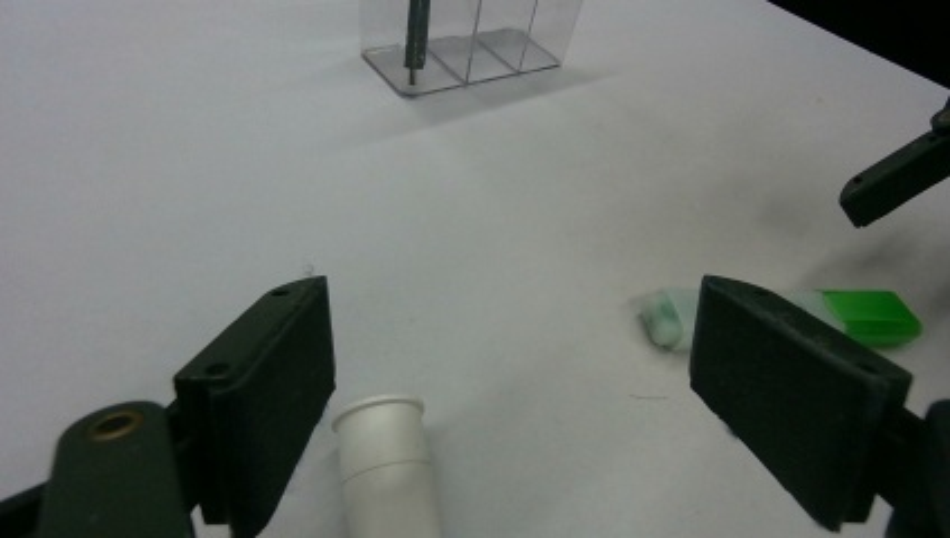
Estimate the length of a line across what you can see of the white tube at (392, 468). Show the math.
Real size ≈ 2.2 cm
Endpoints: (344, 476), (428, 463)
Size in pixels = √((428 - 344)² + (476 - 463)²) = 85 px
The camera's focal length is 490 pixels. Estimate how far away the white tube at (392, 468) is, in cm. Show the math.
Distance = focal length · real size / size in pixels = 490 · 2.2 / 85 = 12.7 cm
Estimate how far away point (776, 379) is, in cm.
7.6
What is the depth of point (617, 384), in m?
0.175
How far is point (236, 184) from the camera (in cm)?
20.9
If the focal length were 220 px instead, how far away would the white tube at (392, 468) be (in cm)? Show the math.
Distance = focal length · real size / size in pixels = 220 · 2.2 / 85 = 5.7 cm
